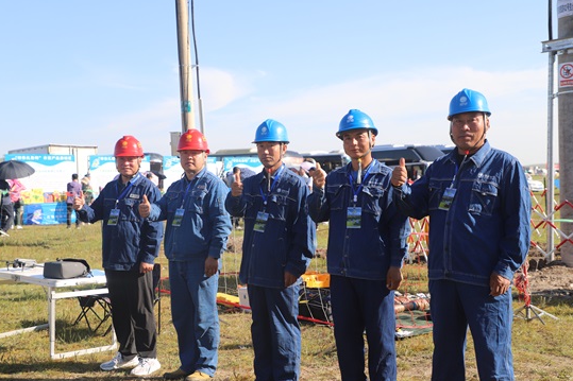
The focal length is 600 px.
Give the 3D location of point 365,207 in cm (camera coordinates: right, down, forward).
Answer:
(53, 11, 406)

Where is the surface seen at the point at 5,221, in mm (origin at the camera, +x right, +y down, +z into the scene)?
(-8525, 937, 18386)

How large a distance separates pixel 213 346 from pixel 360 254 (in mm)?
1775

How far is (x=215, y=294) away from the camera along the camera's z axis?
201 inches

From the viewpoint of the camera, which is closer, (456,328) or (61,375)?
(456,328)

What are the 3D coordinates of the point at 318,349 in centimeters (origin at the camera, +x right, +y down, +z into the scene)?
(32, 158, 595)

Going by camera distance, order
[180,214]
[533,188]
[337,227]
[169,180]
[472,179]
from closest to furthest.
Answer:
[472,179]
[337,227]
[180,214]
[169,180]
[533,188]

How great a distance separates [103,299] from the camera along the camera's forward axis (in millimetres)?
6591

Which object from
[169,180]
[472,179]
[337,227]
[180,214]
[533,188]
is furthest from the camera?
[533,188]

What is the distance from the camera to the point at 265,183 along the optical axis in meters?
4.69

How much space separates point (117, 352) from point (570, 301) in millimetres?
5598

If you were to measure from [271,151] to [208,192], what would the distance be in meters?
0.77

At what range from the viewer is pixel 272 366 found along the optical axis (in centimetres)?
465

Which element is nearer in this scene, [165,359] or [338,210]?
[338,210]

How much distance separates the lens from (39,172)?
22129mm

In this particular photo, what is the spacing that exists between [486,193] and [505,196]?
4.2 inches

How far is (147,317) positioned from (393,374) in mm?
2324

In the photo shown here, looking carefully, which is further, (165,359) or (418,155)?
(418,155)

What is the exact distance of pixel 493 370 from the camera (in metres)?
3.38

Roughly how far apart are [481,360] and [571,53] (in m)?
7.68

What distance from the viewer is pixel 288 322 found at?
454 cm

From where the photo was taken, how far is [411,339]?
6187 mm

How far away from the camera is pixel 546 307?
291 inches
